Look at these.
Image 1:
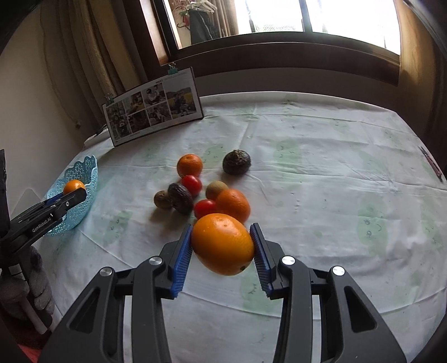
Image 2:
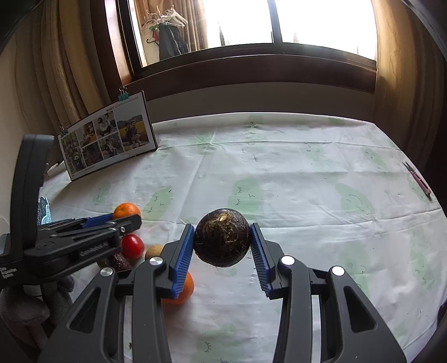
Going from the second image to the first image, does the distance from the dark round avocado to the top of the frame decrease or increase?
decrease
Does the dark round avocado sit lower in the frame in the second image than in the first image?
yes
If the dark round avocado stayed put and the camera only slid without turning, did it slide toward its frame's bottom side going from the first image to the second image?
no
